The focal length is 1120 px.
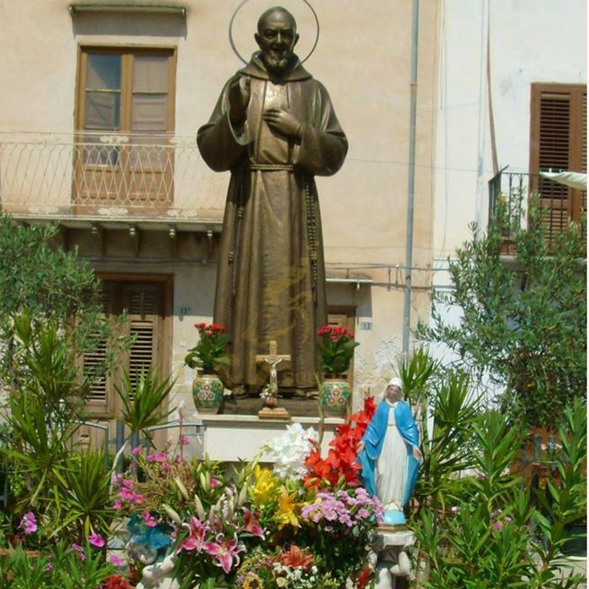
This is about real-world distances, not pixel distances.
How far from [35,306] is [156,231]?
3.29 metres

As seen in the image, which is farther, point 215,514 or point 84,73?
point 84,73

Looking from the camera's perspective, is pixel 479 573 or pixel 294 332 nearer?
pixel 479 573

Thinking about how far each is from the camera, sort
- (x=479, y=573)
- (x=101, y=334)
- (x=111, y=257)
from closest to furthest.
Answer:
(x=479, y=573) → (x=101, y=334) → (x=111, y=257)

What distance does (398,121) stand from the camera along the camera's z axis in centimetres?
1521

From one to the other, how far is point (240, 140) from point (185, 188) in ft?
25.7

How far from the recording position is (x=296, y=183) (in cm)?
766

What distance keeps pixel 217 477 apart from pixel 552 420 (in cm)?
601

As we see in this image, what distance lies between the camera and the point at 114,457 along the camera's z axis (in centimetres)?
707

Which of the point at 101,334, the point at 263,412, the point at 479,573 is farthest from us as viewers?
the point at 101,334

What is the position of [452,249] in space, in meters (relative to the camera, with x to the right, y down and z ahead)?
(2.10, -0.61, 14.99)

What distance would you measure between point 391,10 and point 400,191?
247 centimetres

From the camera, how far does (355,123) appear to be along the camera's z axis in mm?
15211

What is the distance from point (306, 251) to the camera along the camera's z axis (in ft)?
25.1

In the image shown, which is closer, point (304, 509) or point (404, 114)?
point (304, 509)

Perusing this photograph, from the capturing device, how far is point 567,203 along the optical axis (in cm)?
1510

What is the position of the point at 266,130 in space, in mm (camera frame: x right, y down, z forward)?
(-187, -1110, 7613)

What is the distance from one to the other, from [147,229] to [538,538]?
9.07 meters

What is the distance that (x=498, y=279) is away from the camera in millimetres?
11891

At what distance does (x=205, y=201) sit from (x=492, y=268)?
15.2 ft

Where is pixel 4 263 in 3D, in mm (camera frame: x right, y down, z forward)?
(-3194, -344, 12333)

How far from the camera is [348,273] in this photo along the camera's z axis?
15.0 metres

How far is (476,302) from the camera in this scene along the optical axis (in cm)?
1229
